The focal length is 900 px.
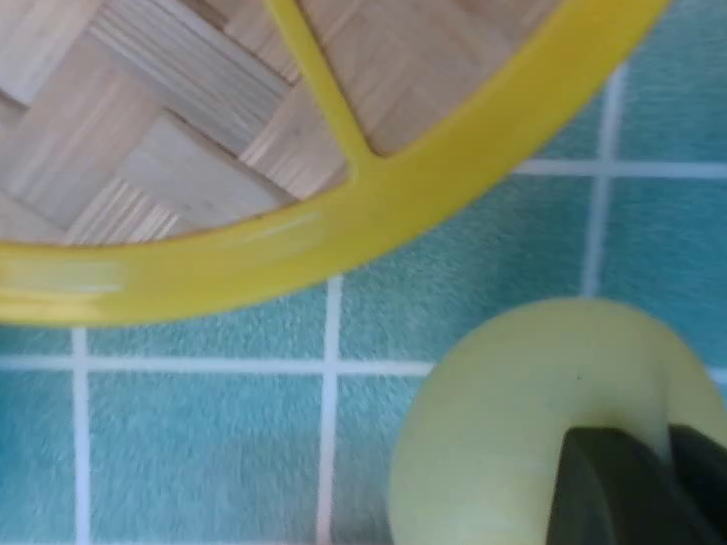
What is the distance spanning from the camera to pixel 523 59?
0.475 feet

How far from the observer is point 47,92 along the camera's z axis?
5.17 inches

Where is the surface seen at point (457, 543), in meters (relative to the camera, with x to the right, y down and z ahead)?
(0.012, 0.036, 0.122)

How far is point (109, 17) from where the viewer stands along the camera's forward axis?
127mm

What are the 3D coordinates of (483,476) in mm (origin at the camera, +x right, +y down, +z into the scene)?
(16, 27, 120)

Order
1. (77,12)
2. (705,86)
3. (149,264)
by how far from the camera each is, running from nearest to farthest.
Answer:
(77,12), (149,264), (705,86)

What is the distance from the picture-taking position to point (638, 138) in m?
0.170

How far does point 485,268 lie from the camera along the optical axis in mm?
173

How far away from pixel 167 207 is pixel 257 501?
67mm

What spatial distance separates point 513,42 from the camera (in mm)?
143

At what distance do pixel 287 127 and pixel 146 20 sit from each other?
0.088 ft

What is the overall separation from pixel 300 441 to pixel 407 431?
0.050 metres

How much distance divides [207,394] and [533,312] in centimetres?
7.1

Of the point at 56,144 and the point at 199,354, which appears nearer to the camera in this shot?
the point at 56,144

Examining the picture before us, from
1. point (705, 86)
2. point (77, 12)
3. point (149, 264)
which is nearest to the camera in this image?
point (77, 12)

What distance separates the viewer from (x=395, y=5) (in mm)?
135

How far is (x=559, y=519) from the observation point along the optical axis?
0.118m

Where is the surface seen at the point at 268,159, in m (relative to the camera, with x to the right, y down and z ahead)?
(-0.015, -0.018, 0.142)

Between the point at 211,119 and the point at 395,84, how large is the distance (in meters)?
0.029

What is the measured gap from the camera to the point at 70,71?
0.130 m

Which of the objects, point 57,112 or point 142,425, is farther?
point 142,425

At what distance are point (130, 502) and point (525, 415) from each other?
91 millimetres

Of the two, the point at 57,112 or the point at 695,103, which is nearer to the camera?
the point at 57,112
